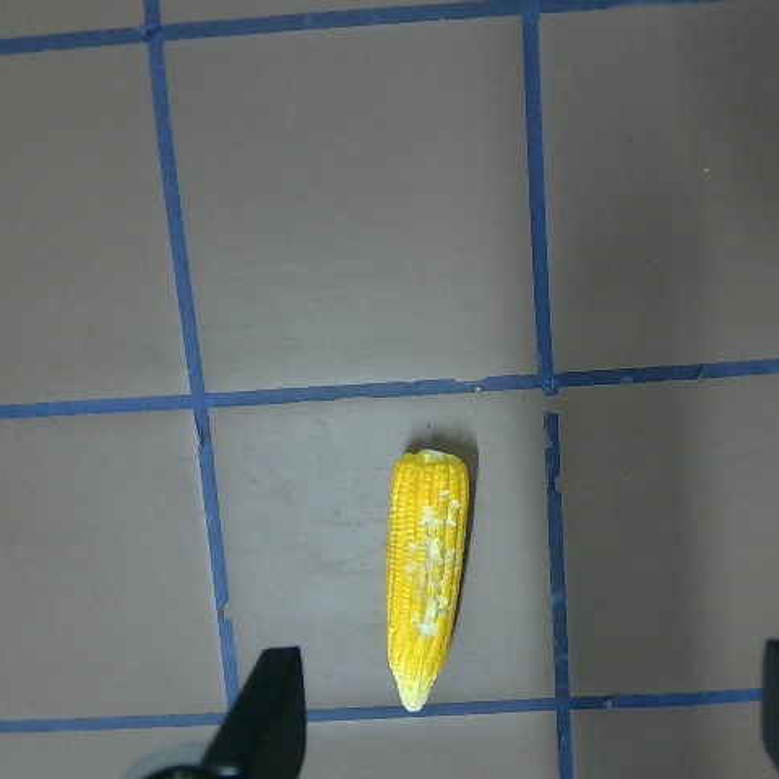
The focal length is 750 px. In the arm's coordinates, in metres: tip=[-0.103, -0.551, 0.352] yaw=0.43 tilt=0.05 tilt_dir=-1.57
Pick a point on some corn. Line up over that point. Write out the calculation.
Corn: at (429, 479)
Going straight down, the gripper lands at: (499, 397)
Gap right in the picture ~ -0.046 m
Gap up in the picture ~ -0.047 m
Picture right, in the arm's axes = (cos(yaw), sin(yaw)) = (cos(0.43), sin(0.43)) = (0.909, 0.417)
Picture up, in the arm's axes = (-sin(yaw), cos(yaw)) = (-0.417, 0.909)
Move = gap right * picture right + gap up * picture up = -0.046 * (0.909, 0.417) + (-0.047) * (-0.417, 0.909) = (-0.022, -0.062) m
Goal = tip + move = (-0.103, -0.551) + (-0.022, -0.062) = (-0.125, -0.613) m
Distance to move = sqrt((-0.022)**2 + (-0.062)**2) = 0.066 m
Already lined up (within 0.02 m)? 0.066 >= 0.02, so no
